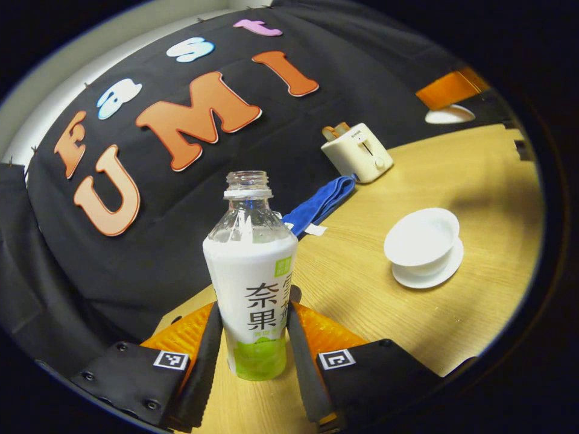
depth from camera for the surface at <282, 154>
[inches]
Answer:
The camera is 24.2 inches from the surface at <282, 154>.
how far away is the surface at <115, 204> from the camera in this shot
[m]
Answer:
Estimated at 0.470 meters.
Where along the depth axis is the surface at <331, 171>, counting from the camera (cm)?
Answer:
The camera is 69.2 centimeters from the surface at <331, 171>.
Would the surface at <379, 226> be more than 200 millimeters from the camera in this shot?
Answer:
yes
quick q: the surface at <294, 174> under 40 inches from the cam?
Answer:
yes
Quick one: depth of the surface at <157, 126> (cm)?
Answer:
About 46.4 centimeters from the camera.
